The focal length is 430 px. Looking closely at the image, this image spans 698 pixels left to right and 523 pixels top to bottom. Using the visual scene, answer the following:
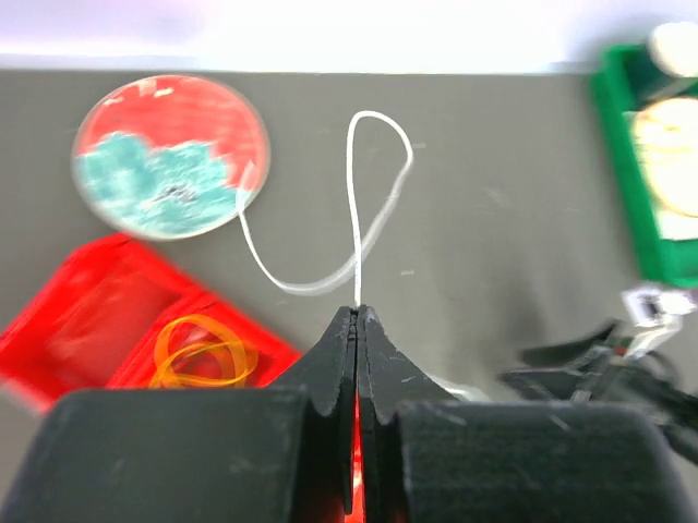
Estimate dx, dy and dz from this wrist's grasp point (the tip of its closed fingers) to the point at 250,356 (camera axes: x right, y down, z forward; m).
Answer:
(-0.120, 0.089, 0.336)

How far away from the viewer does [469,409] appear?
0.033m

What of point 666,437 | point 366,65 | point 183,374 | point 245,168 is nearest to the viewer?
point 666,437

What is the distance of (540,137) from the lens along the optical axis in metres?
0.655

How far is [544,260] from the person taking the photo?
61.0 centimetres

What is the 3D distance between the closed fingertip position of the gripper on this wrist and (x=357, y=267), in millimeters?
412

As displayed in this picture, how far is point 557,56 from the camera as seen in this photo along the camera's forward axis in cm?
68.2

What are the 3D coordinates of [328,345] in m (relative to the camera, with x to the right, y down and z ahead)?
(-0.006, 0.021, 0.105)

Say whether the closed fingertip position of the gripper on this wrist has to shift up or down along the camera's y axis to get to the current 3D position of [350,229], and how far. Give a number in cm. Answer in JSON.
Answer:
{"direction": "up", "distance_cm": 6.3}

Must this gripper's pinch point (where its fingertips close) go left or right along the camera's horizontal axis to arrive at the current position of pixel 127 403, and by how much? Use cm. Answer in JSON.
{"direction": "left", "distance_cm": 1.9}

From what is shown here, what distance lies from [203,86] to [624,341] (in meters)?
0.578

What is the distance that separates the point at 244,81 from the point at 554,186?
0.479m

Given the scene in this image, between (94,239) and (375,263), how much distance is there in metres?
0.350

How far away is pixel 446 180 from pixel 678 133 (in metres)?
0.392

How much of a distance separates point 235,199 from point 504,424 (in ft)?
1.749

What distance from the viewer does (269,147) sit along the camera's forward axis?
0.577 meters

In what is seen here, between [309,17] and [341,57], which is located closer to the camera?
[309,17]

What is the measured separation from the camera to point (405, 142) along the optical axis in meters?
0.613

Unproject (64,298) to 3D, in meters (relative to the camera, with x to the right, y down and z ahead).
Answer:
(-0.310, 0.038, 0.450)

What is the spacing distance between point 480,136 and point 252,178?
0.342m

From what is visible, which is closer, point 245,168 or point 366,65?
point 245,168

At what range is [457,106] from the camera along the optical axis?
0.642 m

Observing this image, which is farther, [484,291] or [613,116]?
[613,116]

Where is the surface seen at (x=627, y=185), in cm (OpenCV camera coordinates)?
(41.1, -11.5, 63.5)

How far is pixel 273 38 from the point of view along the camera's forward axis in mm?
578

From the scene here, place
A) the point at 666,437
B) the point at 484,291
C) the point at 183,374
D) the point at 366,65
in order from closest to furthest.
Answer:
the point at 666,437 < the point at 183,374 < the point at 484,291 < the point at 366,65

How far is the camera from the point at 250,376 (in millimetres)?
482
